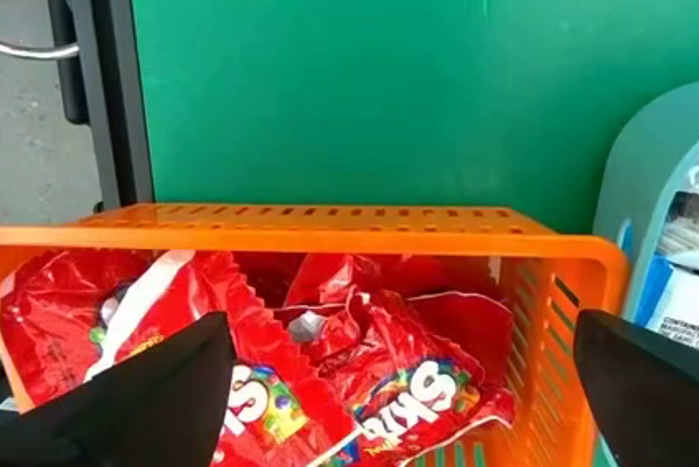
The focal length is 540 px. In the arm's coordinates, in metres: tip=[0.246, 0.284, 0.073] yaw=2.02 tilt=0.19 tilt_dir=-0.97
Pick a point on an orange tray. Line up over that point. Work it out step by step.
Orange tray: pixel (533, 438)
Going straight down, the gripper lands at: (421, 259)
Error right in the picture ≈ 0.035 m
Error up in the picture ≈ -0.051 m
Picture right, in the arm's axes = (cos(yaw), sin(yaw)) = (cos(2.02), sin(2.02)) = (-0.434, 0.901)
Picture up, in the arm's axes = (-sin(yaw), cos(yaw)) = (-0.901, -0.434)
Move = error right × picture right + error up × picture up = 0.035 × (-0.434, 0.901) + (-0.051) × (-0.901, -0.434) = (0.031, 0.054) m
Goal = tip + move = (0.246, 0.284) + (0.031, 0.054) = (0.277, 0.338) m
Distance to move = √(0.031² + 0.054²) = 0.062 m
Lined up before moving (within 0.02 m)? 0.062 ≥ 0.02, so no
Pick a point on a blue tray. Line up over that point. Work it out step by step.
Blue tray: pixel (653, 174)
Going straight down, the gripper lands at: (421, 259)
Error right in the picture ≈ 0.048 m
Error up in the picture ≈ 0.032 m
Picture right, in the arm's axes = (cos(yaw), sin(yaw)) = (cos(2.02), sin(2.02)) = (-0.434, 0.901)
Picture up, in the arm's axes = (-sin(yaw), cos(yaw)) = (-0.901, -0.434)
Move = error right × picture right + error up × picture up = 0.048 × (-0.434, 0.901) + 0.032 × (-0.901, -0.434) = (-0.050, 0.029) m
Goal = tip + move = (0.246, 0.284) + (-0.050, 0.029) = (0.196, 0.313) m
Distance to move = √((-0.050)² + 0.029²) = 0.058 m
Lined up before moving (within 0.02 m)? 0.058 ≥ 0.02, so no
